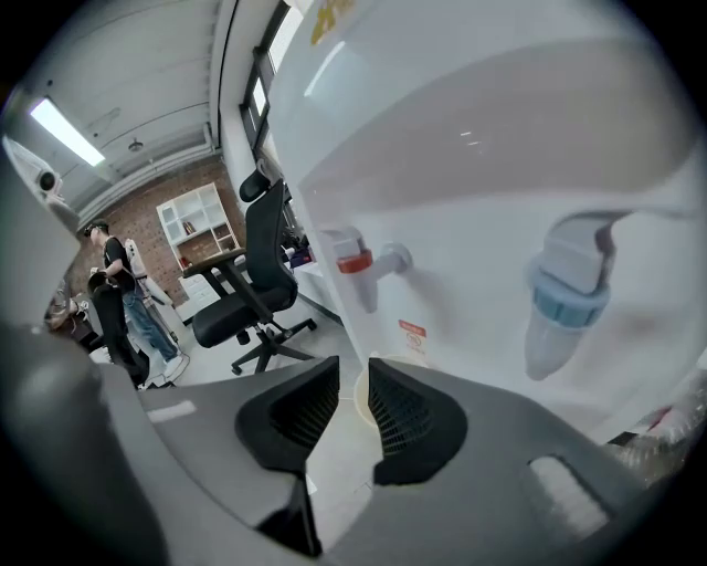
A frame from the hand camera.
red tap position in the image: <359, 265>
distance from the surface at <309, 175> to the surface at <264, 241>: 84.4 cm
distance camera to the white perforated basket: White perforated basket not visible
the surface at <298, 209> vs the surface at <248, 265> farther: The surface at <248, 265>
